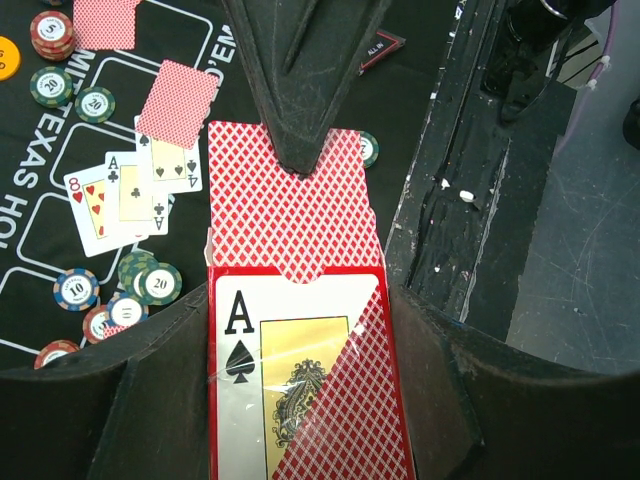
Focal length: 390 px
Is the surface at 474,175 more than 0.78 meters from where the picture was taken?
no
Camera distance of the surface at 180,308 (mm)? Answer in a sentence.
The z-distance from the camera to the surface at 180,308 is 112 millimeters.
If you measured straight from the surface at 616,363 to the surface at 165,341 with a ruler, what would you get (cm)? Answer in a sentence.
The segment joining the surface at 616,363 and the surface at 165,341 has a length of 52.3 centimeters.
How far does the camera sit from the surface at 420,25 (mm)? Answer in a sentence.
The estimated depth of the surface at 420,25 from the camera is 460 millimeters.
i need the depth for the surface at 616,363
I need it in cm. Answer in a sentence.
From the lens, the surface at 616,363 is about 43.5 centimeters away.
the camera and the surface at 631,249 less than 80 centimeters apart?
yes
